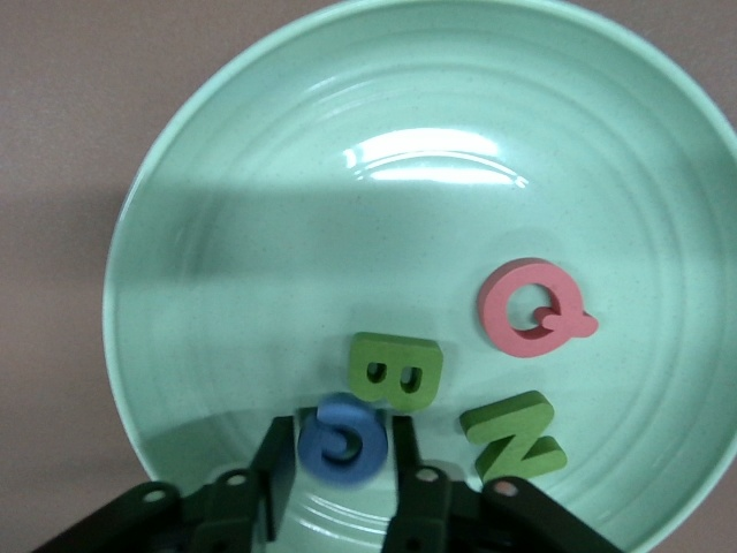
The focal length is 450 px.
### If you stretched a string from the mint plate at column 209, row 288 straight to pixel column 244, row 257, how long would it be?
1.5 centimeters.

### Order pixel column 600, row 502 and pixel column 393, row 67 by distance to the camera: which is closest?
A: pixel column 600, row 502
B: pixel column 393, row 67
B

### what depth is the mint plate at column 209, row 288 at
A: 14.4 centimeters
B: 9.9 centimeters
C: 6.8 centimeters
A

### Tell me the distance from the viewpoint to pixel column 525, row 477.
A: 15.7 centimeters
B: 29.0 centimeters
A

